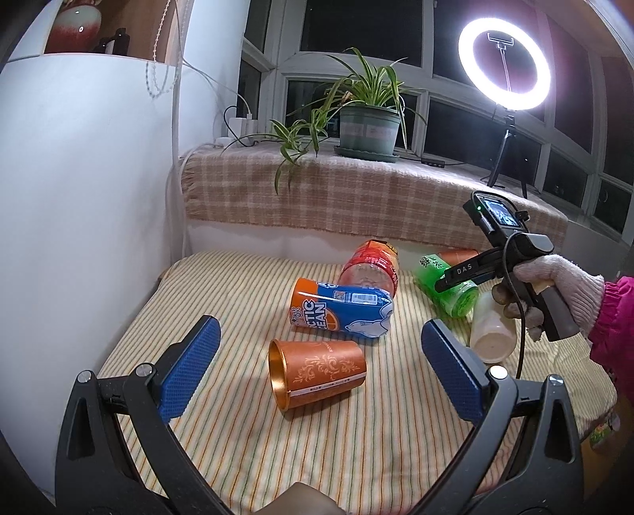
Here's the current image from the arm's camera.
* **the striped cloth @ column 246, row 277 depth value:** 407 millimetres
* **farthest of the surface at column 476, row 131 and the white cup @ column 491, row 329:** the surface at column 476, row 131
* **straight-line distance the striped cloth @ column 246, row 277 to the white cup @ column 491, row 329:** 386 millimetres
* **depth at the surface at column 175, row 233:** 450 millimetres
* **the surface at column 330, row 369 z-depth:** 200 millimetres
